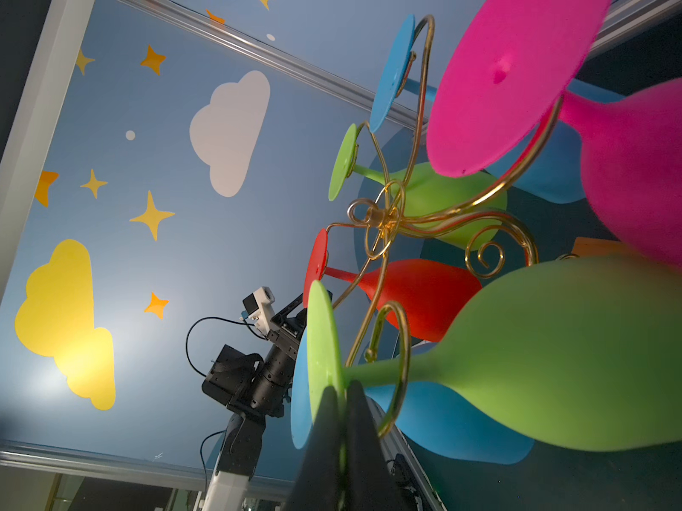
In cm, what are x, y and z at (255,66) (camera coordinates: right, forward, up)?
(-22.1, 71.2, 46.3)

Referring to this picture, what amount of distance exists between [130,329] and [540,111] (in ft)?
2.925

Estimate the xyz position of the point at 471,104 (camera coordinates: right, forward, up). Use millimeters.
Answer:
(51, 108, 55)

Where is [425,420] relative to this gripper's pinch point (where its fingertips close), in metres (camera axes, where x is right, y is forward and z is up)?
(0.062, 0.112, -0.063)

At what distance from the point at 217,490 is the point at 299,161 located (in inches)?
25.85

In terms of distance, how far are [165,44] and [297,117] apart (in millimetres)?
352

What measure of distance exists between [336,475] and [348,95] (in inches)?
32.28

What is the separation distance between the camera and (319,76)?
0.720m

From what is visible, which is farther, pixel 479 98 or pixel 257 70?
pixel 257 70

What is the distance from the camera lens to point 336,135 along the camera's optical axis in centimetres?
77.8

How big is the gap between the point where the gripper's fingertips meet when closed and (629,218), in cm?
14.0

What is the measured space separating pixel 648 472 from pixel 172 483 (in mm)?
926

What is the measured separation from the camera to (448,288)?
0.284m

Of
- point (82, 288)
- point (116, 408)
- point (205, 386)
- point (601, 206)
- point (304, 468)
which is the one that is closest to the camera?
point (304, 468)

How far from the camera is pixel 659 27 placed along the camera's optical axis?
35.4 centimetres

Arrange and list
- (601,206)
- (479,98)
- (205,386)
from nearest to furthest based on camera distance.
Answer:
(479,98) → (601,206) → (205,386)

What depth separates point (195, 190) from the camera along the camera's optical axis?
0.717 m

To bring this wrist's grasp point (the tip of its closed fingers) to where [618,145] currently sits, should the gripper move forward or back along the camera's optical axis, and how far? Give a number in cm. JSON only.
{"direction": "forward", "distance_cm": 1.8}

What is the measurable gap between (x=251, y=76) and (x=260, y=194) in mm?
287

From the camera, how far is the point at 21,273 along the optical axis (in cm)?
65.5

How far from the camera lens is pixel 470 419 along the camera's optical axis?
0.669 ft

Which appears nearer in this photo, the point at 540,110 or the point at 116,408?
the point at 540,110

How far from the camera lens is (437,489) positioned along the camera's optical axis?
0.539 m

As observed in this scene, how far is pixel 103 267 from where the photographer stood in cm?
69.1

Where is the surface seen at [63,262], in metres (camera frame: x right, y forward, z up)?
(-0.658, 0.671, -0.015)

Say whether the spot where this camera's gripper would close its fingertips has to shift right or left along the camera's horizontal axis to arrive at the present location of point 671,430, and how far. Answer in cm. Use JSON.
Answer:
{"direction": "right", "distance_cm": 11.6}

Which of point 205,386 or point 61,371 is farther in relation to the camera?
point 61,371
